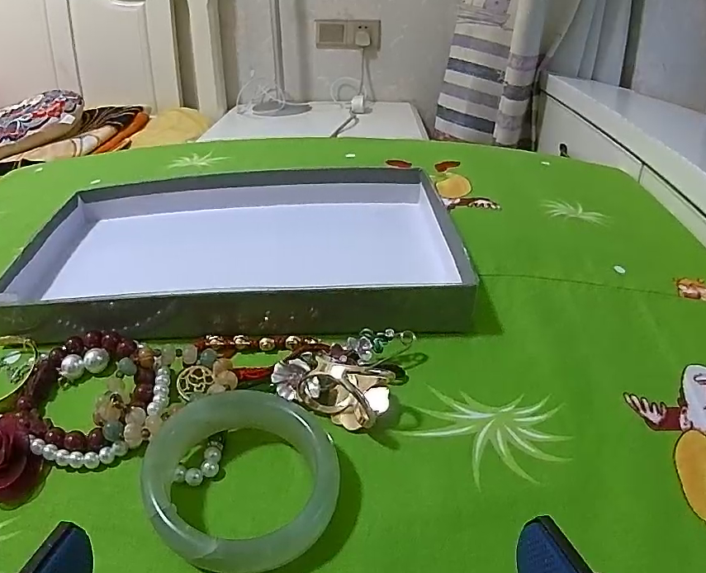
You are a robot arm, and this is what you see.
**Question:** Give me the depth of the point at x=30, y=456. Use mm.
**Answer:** 189 mm from the camera.

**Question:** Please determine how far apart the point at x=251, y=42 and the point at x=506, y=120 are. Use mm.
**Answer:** Just about 794 mm.

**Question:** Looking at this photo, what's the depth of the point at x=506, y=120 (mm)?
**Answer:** It's 912 mm away.

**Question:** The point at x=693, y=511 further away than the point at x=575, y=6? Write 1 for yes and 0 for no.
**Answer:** 0

